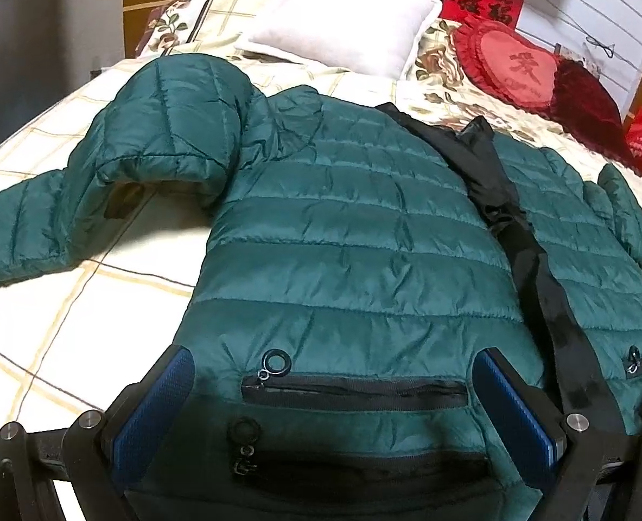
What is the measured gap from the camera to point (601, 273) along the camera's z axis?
0.23 meters

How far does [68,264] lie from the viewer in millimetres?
192

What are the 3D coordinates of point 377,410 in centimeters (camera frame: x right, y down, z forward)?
(2.6, 6.9, 14.1)

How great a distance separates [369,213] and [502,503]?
7.79 inches

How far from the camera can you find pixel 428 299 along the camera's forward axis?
18.5 centimetres

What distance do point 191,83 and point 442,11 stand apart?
1.06 metres

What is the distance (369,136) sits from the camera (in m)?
0.32

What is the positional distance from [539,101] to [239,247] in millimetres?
1101

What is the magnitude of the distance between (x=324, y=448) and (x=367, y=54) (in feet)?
2.45

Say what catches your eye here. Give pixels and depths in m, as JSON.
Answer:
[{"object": "dark green quilted jacket", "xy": [353, 242], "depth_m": 0.210}]

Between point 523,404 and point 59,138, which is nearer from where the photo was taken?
point 523,404

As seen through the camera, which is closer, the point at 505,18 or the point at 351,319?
the point at 351,319

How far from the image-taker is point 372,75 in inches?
25.47

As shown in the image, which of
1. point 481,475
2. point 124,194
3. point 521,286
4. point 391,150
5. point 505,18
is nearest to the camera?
point 481,475

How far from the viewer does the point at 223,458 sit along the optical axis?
117mm

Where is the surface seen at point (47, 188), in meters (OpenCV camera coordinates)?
(-0.249, -0.064, 0.223)

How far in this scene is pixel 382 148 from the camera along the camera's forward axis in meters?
0.32

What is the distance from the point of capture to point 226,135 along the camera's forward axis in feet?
0.71
